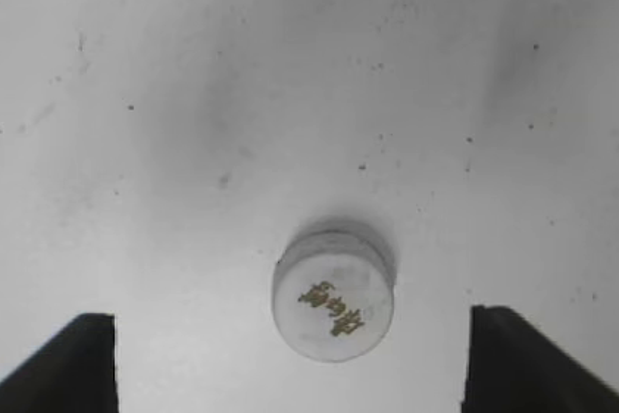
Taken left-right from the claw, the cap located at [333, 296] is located 1 centimetre to the right.
